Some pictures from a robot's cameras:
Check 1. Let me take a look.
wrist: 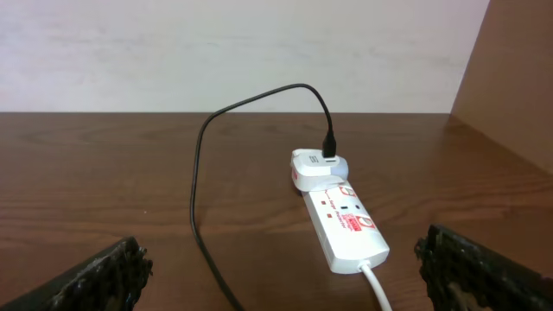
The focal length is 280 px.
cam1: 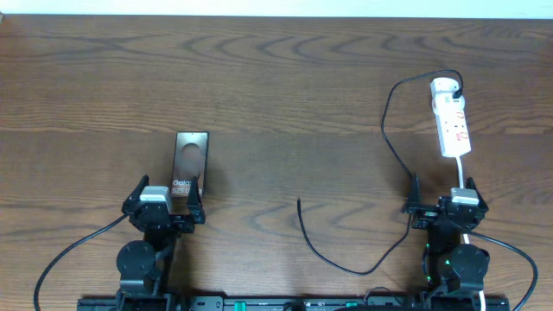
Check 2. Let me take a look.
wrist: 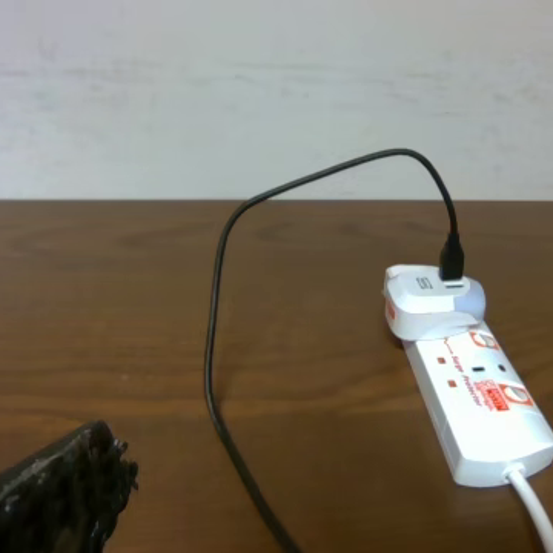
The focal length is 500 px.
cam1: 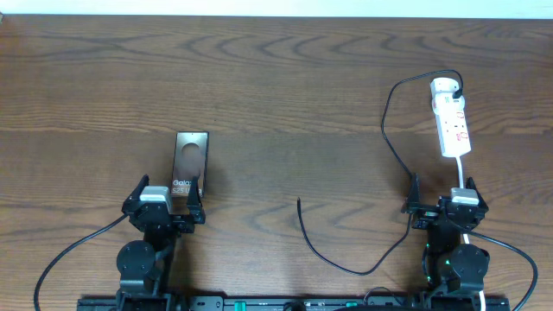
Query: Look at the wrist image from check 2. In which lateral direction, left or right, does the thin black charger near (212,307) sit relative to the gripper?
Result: Left, that's it.
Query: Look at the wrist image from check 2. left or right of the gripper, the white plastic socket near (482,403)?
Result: Right, I think.
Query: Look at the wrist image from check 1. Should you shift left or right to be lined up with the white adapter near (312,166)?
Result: Going by the photo, right.
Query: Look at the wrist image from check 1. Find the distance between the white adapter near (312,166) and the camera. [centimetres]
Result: Depth: 35.1 cm.
